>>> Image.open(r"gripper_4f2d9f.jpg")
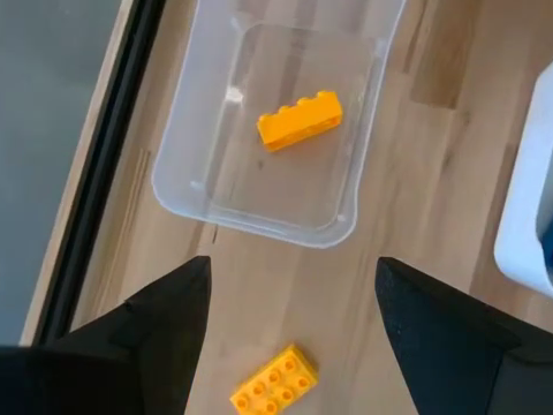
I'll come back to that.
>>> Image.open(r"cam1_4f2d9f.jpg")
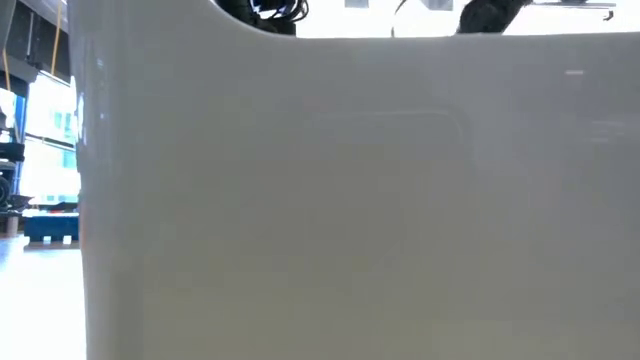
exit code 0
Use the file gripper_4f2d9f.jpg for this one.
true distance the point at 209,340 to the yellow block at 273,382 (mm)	67
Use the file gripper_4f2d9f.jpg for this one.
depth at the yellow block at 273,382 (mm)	288
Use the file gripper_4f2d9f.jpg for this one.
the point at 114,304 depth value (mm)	330
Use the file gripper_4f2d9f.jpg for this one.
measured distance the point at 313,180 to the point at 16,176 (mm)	1311
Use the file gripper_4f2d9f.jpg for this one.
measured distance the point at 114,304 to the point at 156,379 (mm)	302
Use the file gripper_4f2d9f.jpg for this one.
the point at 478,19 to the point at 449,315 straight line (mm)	327
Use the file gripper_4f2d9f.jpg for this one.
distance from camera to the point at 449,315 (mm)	75
